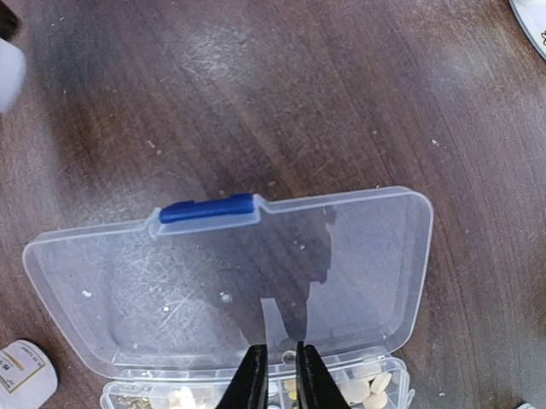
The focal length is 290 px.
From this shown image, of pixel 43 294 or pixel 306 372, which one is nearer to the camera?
pixel 306 372

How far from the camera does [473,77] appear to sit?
109 millimetres

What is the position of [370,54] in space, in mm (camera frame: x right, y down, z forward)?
(39, -62, 105)

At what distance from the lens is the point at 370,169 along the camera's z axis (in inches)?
4.21

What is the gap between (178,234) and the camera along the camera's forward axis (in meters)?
0.10

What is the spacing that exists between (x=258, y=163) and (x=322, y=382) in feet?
0.25

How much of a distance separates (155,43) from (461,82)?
5.38 inches

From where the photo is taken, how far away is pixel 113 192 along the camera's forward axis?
0.332 feet

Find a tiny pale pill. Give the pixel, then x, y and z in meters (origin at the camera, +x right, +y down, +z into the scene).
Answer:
(356,391), at (0.034, 0.081, 0.102)

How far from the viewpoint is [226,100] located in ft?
0.34

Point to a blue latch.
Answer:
(206, 208)

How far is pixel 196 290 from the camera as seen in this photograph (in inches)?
4.11

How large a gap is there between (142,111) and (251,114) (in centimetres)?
4.3

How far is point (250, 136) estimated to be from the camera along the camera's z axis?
10.4 cm

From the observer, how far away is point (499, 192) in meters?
0.11

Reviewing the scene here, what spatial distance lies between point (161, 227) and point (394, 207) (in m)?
0.09

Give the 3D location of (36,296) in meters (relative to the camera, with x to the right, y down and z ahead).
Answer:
(-0.115, 0.045, 0.100)

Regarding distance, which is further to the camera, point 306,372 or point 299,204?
point 299,204
